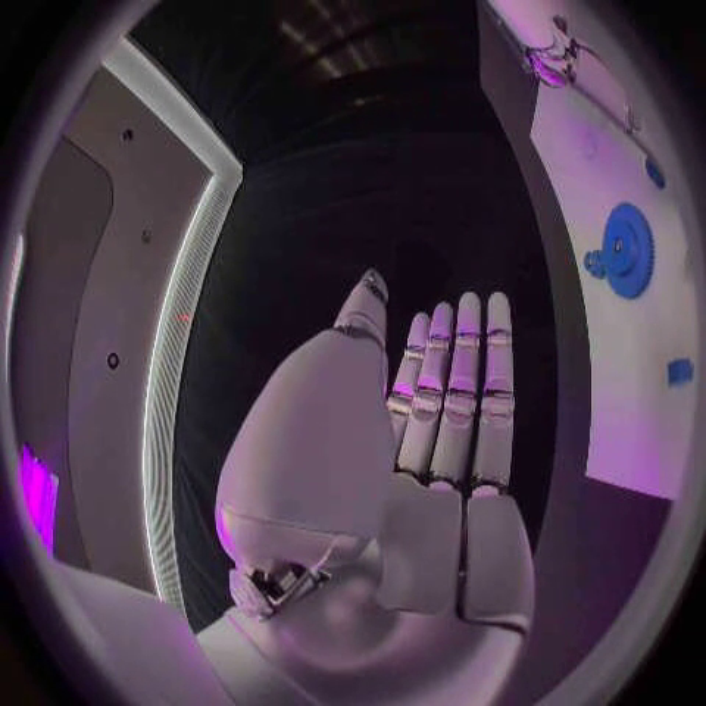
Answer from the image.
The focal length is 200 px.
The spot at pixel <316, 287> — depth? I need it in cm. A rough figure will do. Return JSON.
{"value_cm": 66}
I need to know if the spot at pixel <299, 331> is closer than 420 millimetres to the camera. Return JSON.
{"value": false}
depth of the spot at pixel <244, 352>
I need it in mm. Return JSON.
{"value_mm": 706}
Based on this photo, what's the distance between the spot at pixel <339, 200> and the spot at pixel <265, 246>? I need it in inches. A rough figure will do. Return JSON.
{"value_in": 15}
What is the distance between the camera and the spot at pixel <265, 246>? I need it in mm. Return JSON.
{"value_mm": 812}
